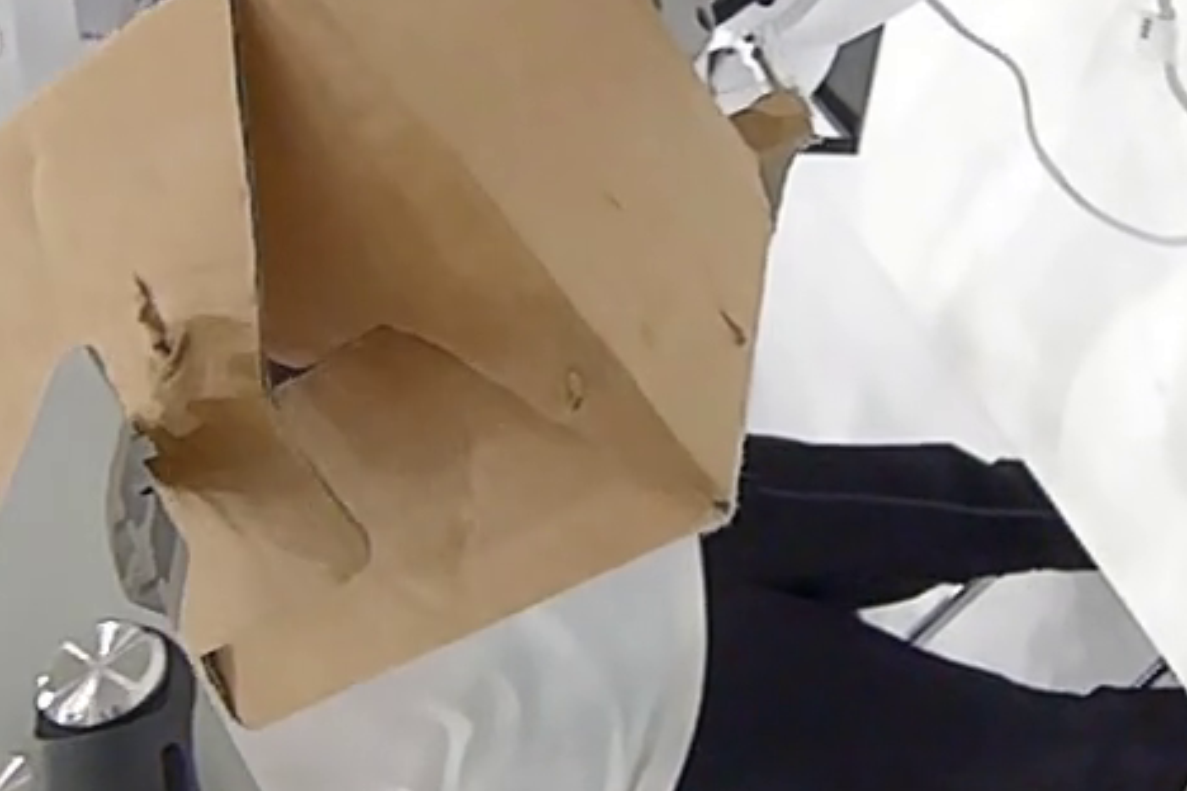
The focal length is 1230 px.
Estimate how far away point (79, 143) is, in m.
0.131
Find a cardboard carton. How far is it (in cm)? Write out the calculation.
Pixel: (404, 231)
Edges: (118, 33), (557, 588)
Apparent span = √((557 - 118)² + (588 - 33)²) = 708 px
Real span ≈ 7.8 cm
Depth = focal length × real span / apparent span = 1230 × 7.8 / 708 = 13.6 cm
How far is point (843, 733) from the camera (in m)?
0.950
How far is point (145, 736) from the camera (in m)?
0.080
